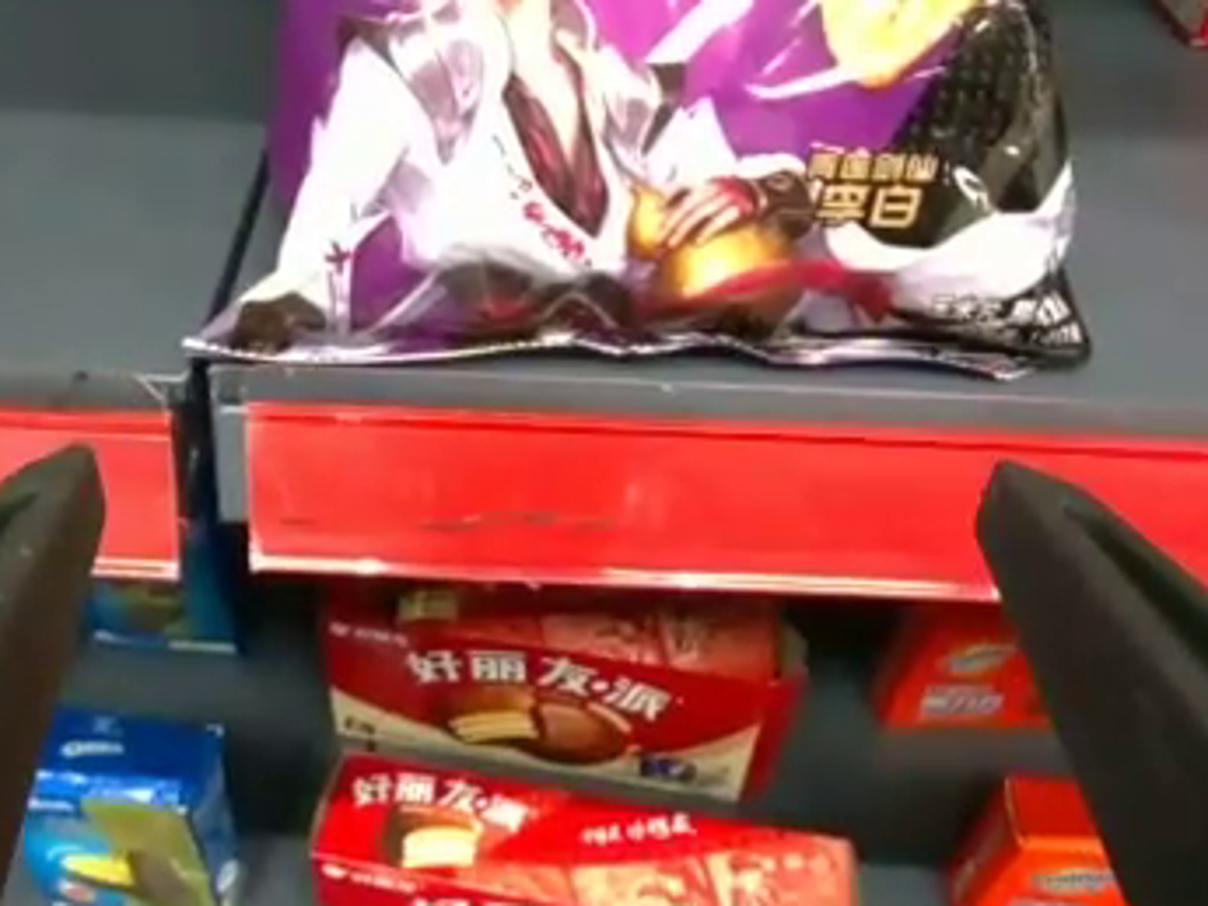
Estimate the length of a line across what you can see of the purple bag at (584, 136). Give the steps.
Real span: about 15.6 cm
Endpoints: (271, 136), (1062, 136)
Span in the image = 1062 - 271 = 791 px
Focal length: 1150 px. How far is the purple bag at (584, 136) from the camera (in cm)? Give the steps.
Distance from the camera = focal length * real span / span in the image = 1150 * 15.6 / 791 = 22.7 cm
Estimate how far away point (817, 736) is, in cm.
62.9
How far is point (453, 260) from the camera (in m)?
0.224
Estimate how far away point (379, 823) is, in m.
0.489
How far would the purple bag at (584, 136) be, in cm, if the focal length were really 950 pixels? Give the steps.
Distance from the camera = focal length * real span / span in the image = 950 * 15.6 / 791 = 18.7 cm
